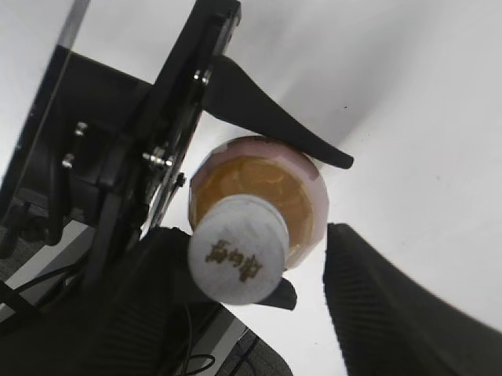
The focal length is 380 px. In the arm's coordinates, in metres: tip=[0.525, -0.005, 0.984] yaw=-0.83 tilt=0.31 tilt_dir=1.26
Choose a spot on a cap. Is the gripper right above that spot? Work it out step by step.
Cap: pixel (238, 249)
Going straight down, the gripper lands at: (249, 254)
Gap right in the image ≈ -0.001 m
Gap up in the image ≈ 0.008 m
Image right, in the arm's axes = (cos(yaw), sin(yaw)) = (cos(-0.83), sin(-0.83)) = (0.675, -0.738)
Image up, in the arm's axes = (-sin(yaw), cos(yaw)) = (0.738, 0.675)
Move = gap right · image right + gap up · image up = -0.001 · (0.675, -0.738) + 0.008 · (0.738, 0.675) = (0.005, 0.006) m
New position = tip + move = (0.525, -0.005) + (0.005, 0.006) = (0.530, 0.001) m
Length of the move = √(0.005² + 0.006²) = 0.008 m
Lined up (within 0.02 m)? 0.008 < 0.02, so yes
